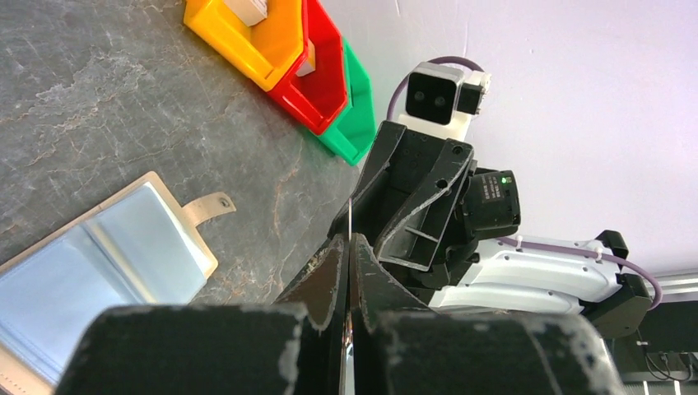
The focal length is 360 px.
From where the picture was taken, the point at [25, 216] is about two hundred twelve millimetres away.
The depth at the point at [676, 171] is six hundred eleven millimetres.
The point at [116, 171] appears at a camera distance of two hundred sixty-nine millimetres.
The range from the camera to the point at [374, 57] is six hundred eighty-three millimetres.
Between the point at [321, 205] and the point at [374, 57], the distance is three hundred twenty-one millimetres.
